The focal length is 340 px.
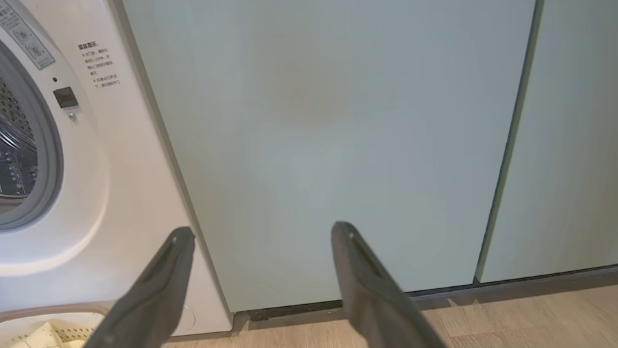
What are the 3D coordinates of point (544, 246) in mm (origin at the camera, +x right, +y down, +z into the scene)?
(368, 115, 563)

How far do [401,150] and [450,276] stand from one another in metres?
0.267

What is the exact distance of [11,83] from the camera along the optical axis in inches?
13.61

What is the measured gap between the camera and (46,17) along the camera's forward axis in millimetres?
308

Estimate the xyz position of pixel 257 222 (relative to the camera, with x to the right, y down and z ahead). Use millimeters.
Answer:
(-73, 70, 472)

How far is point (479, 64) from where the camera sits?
1.317 feet

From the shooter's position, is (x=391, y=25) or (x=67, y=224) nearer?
(x=391, y=25)

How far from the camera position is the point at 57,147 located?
396 mm

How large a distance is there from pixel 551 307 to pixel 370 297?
0.733 meters

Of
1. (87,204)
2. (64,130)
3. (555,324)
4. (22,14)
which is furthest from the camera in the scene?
(555,324)

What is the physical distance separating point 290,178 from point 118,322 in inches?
14.92

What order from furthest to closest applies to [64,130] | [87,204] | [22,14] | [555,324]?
1. [555,324]
2. [87,204]
3. [64,130]
4. [22,14]

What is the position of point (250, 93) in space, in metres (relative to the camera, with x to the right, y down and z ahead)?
(-0.066, -0.090, 0.379)

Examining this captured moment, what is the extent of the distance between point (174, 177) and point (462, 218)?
1.348ft

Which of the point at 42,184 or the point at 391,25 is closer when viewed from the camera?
the point at 391,25

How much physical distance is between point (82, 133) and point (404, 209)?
43.9 centimetres

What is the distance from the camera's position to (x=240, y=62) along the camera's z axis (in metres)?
0.360

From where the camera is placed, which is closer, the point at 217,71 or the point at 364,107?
the point at 217,71

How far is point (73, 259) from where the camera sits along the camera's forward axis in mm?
466

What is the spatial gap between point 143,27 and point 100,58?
59 millimetres

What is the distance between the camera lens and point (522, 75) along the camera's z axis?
1.362 ft

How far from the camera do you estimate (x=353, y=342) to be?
0.598 metres

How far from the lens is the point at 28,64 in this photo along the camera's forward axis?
342mm
